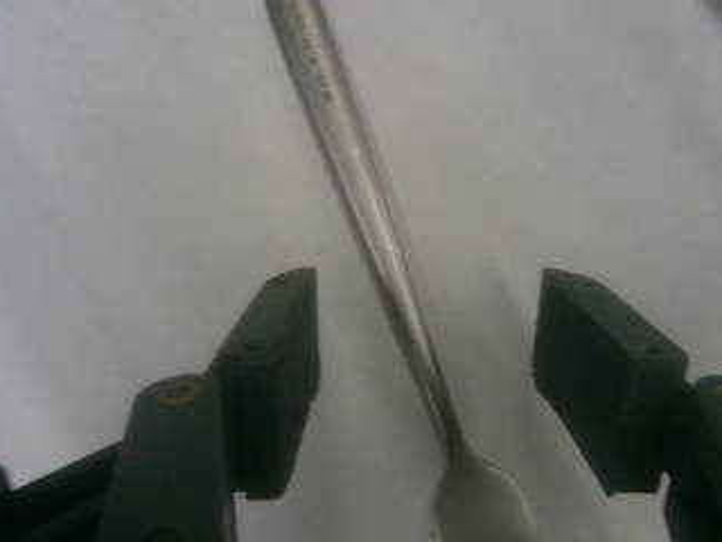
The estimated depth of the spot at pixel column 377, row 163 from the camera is 12 cm.
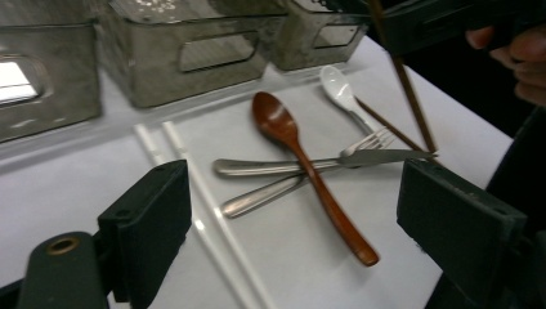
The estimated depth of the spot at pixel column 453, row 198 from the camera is 7 cm.
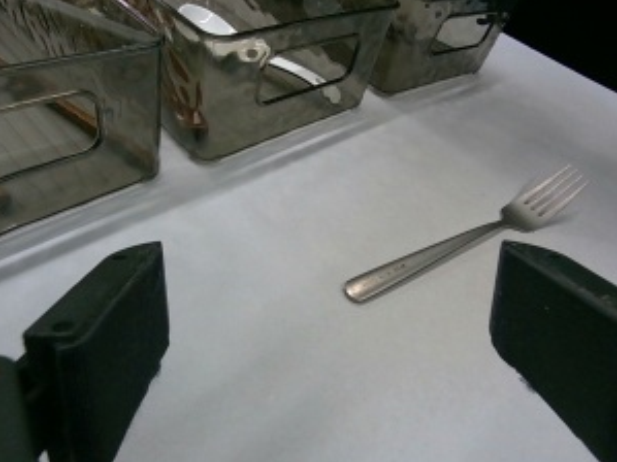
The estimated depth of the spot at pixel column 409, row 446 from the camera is 17 cm.
